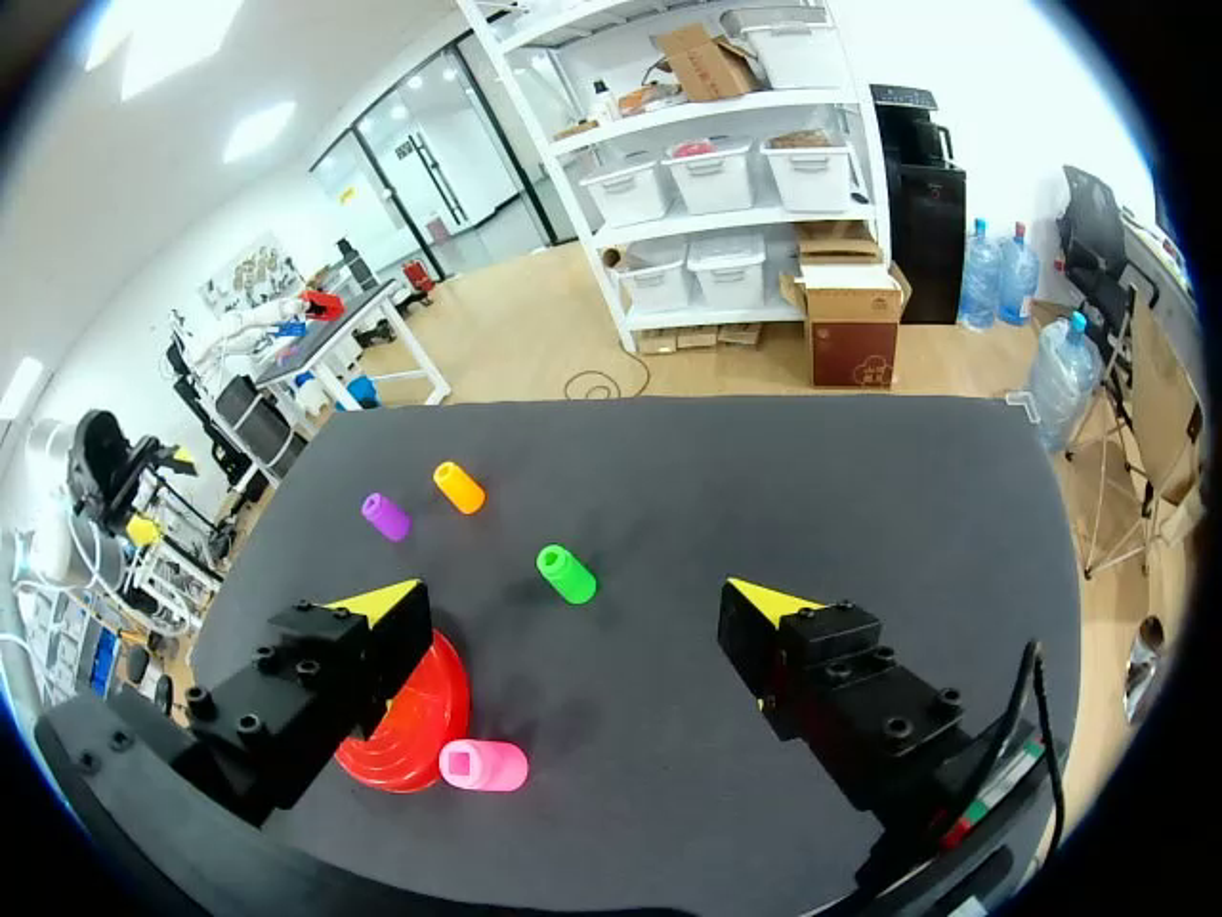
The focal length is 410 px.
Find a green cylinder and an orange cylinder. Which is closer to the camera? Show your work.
Green cylinder: at (558, 564), depth ≈ 27.7 cm
Orange cylinder: at (451, 478), depth ≈ 39.2 cm
Depths: 27.7 < 39.2
Answer: green cylinder
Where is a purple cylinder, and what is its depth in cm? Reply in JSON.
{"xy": [379, 507], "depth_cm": 40.4}
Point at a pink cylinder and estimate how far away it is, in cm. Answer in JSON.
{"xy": [472, 765], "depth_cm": 18.2}
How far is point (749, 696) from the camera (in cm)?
20.7
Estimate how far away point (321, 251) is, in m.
3.66
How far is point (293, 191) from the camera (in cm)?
308.5
